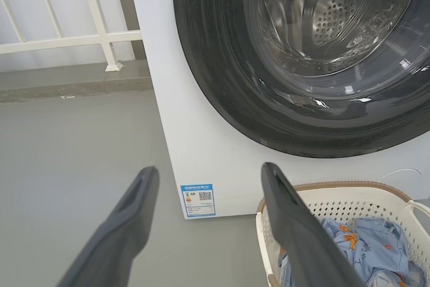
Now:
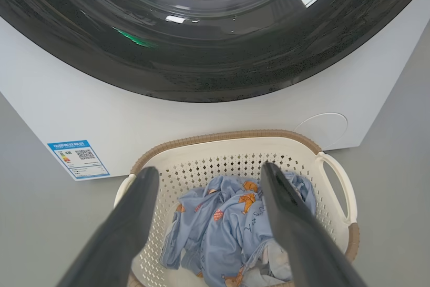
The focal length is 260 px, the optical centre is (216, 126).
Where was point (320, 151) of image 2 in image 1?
[410, 200]
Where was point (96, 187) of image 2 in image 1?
[201, 226]
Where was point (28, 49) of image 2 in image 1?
[203, 114]
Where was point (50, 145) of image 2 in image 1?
[182, 187]
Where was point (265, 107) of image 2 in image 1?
[357, 162]
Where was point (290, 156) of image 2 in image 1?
[378, 204]
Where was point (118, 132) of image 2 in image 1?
[238, 178]
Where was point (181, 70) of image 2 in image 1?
[311, 133]
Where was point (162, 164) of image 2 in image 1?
hidden
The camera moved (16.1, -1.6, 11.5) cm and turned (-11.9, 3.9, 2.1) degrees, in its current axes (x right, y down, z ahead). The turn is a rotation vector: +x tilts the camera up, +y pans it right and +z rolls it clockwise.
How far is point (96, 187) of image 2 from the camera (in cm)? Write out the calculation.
Match in image 1: (201, 226)
Lens distortion: small
With the camera's turn undone = (201, 226) rotated by (11.9, -3.9, -2.1) degrees = (187, 169)
Parallax in x = 187 − 96 = 91 px
Pixels from centre = 187 − 216 = -29 px
Depth = (focal length × move right − pixels from centre × move ahead) / parallax = (260 × 16.1 − (-29) × 11.5) / 91 = (4186 − (-333.5)) / 91 = 4519.5 / 91 = 49.7 cm
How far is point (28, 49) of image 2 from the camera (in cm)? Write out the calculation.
Match in image 1: (203, 114)
Lens distortion: too large to triangulate
Depth by eye ≈ 28.7 cm
